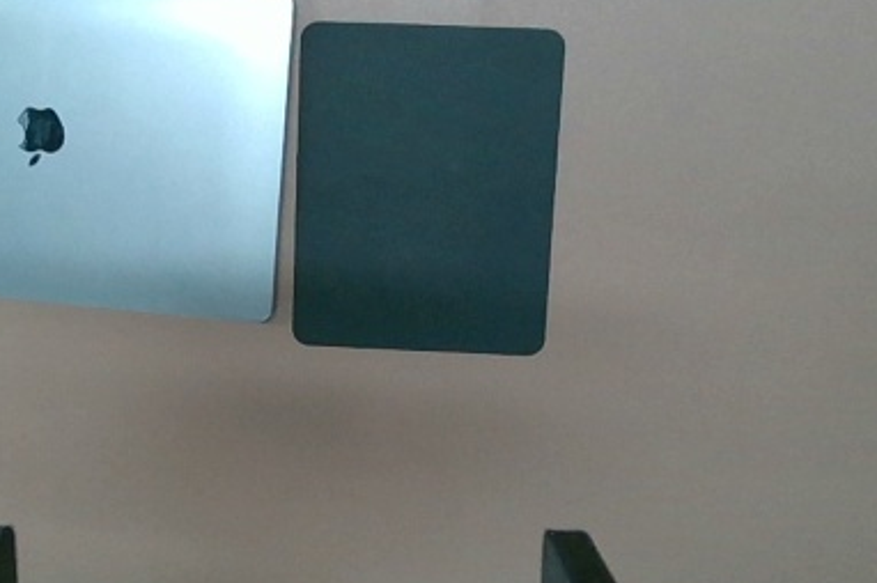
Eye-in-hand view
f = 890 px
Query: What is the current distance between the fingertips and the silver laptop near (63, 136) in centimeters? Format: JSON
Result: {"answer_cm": 44.4}
